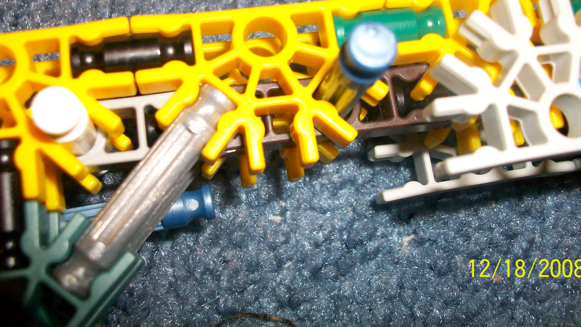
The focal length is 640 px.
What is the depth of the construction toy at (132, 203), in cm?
8.9
